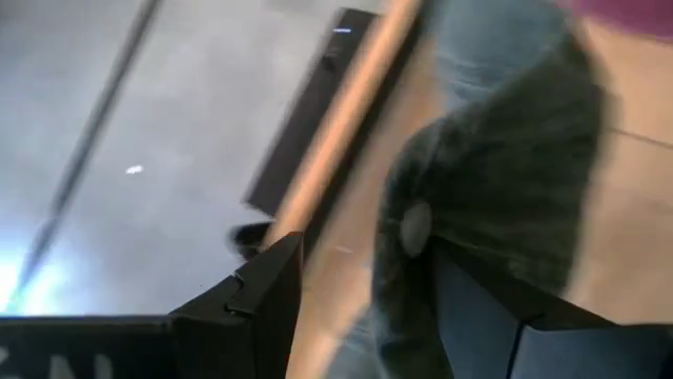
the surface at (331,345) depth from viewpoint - 30 centimetres
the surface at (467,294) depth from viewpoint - 8 centimetres
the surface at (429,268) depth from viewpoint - 10 centimetres
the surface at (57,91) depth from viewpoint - 161 centimetres
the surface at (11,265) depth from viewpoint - 164 centimetres
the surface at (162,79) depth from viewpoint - 148 centimetres
